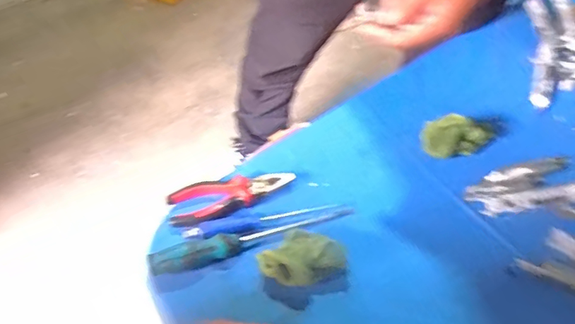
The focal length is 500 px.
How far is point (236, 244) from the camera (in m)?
0.57
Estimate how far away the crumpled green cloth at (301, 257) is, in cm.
55.9
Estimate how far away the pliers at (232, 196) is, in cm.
63.2
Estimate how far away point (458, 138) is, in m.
0.64
